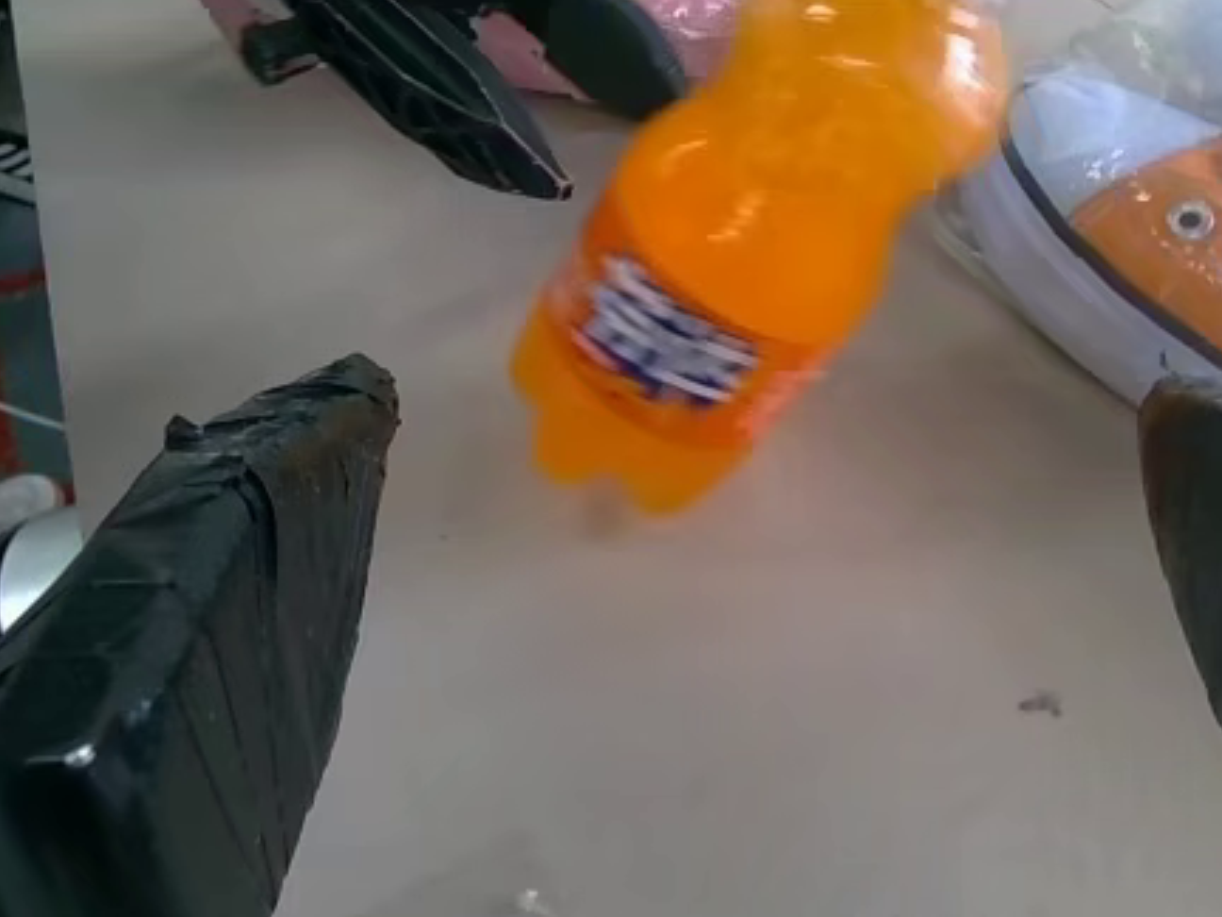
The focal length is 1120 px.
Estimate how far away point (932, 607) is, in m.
0.244
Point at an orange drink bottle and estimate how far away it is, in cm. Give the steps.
Location: (728, 261)
Endpoints: (697, 92), (891, 239)
Apparent size = √((891 - 697)² + (239 - 92)²) = 243 px
Real size ≈ 4.4 cm
Depth = focal length × real size / apparent size = 1120 × 4.4 / 243 = 20.3 cm
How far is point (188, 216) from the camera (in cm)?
34.2
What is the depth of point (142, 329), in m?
0.309
